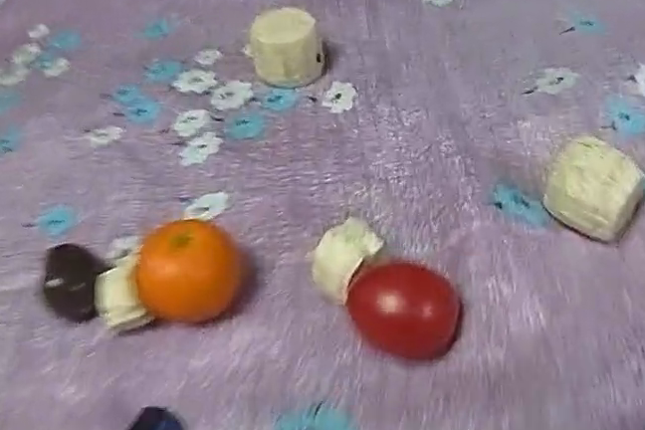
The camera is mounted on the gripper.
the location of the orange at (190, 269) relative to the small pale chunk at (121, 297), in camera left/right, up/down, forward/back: 2.4 cm to the right, 0.9 cm up and 0.0 cm back
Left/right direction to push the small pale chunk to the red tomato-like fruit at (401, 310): right.
